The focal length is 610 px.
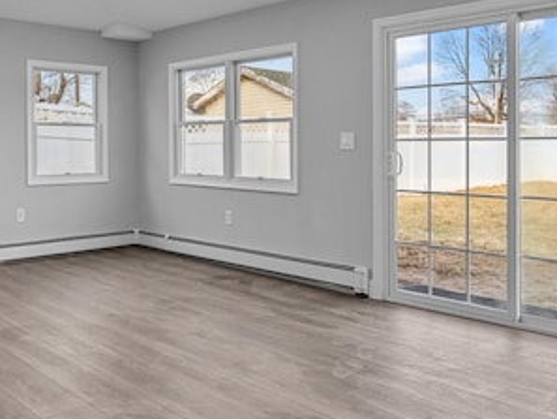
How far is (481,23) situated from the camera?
4.56 metres

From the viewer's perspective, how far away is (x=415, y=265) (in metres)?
5.06

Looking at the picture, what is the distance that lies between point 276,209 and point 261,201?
0.68 feet

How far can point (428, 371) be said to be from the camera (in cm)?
361

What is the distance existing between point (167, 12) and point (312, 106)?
1928 mm

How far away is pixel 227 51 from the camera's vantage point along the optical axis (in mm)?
6199

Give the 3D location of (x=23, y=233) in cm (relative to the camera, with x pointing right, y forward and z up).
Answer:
(-278, 635, -27)

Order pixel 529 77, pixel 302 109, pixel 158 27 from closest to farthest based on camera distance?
pixel 529 77
pixel 302 109
pixel 158 27

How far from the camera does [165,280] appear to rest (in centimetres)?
558

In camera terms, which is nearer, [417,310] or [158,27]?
[417,310]

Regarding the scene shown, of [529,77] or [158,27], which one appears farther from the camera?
[158,27]

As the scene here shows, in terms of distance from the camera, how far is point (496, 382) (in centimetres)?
348

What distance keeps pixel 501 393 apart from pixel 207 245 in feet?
12.4

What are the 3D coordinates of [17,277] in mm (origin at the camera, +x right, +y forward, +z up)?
(-2469, 5548, -639)

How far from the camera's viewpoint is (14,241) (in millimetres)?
6266

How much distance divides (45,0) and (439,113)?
380cm

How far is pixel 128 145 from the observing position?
7.26 m

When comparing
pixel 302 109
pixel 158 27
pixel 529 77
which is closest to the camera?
pixel 529 77

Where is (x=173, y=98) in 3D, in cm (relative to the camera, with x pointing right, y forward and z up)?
(-123, 684, 129)

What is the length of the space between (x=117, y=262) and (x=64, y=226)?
2.86ft

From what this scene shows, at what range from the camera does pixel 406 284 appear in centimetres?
511

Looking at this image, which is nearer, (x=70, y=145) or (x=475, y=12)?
(x=475, y=12)

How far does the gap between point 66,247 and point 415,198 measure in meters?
3.92
